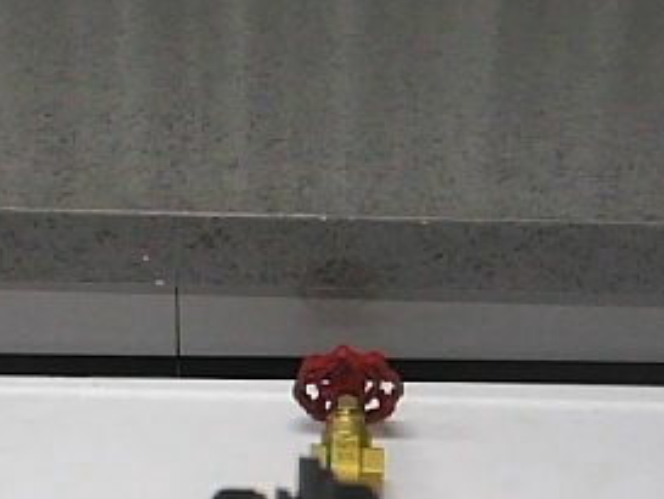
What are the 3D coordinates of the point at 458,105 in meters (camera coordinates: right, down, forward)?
(0.075, -0.086, 0.719)

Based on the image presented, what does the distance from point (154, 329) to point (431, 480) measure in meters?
0.162

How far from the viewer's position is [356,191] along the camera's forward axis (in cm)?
60.1

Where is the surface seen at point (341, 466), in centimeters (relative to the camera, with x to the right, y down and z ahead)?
(0.4, 9.4, 51.7)

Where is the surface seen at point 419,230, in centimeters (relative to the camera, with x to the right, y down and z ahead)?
(4.2, -0.9, 57.6)

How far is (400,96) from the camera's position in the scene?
28.73 inches

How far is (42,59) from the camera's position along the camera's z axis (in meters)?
0.772

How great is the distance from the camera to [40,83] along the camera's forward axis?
733 mm

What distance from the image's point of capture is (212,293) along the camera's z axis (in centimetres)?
59.2

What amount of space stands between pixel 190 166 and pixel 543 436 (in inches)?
8.88

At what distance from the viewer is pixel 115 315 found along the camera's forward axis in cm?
59.7

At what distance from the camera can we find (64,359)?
61.0 centimetres

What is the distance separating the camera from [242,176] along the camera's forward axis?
612mm

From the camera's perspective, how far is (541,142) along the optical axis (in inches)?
26.38

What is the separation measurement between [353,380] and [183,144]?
17.6cm

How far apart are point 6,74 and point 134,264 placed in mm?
228
